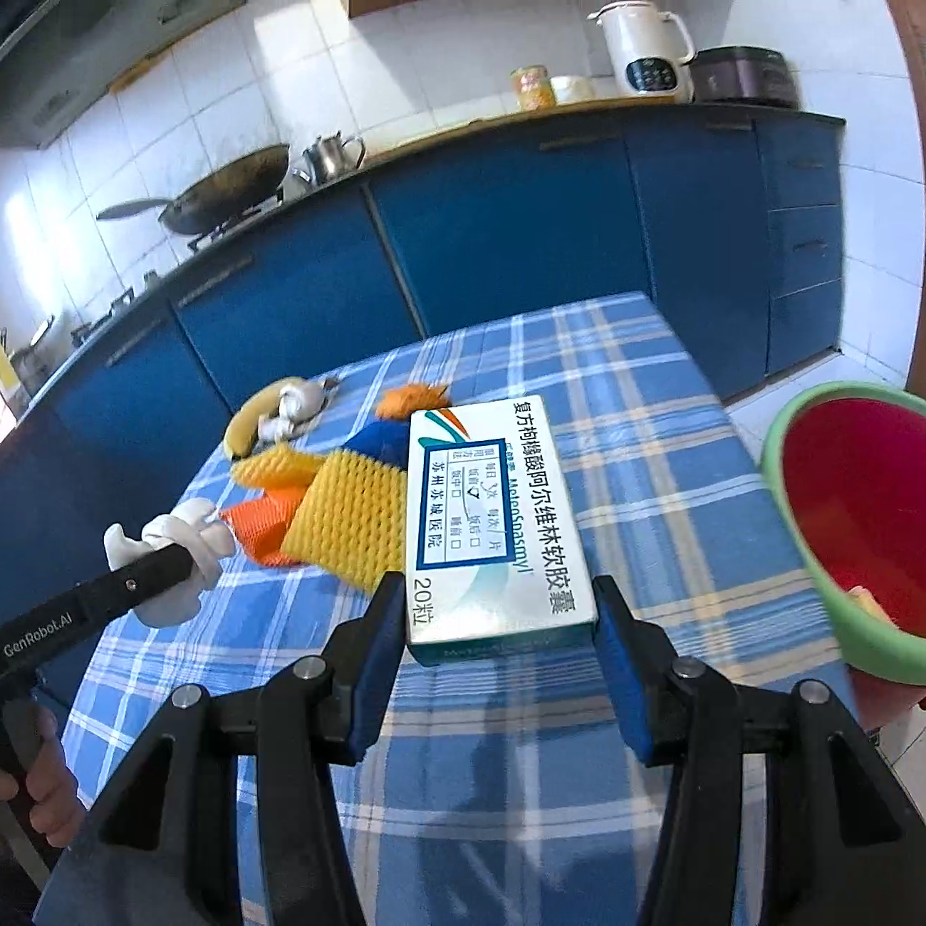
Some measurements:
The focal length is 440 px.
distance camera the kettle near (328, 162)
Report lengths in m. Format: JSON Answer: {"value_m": 0.788}
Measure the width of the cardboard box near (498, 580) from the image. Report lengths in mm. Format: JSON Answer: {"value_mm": 48}
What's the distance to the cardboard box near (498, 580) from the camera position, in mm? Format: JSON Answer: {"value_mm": 113}
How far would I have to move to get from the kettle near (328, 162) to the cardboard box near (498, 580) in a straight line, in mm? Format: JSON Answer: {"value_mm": 1101}
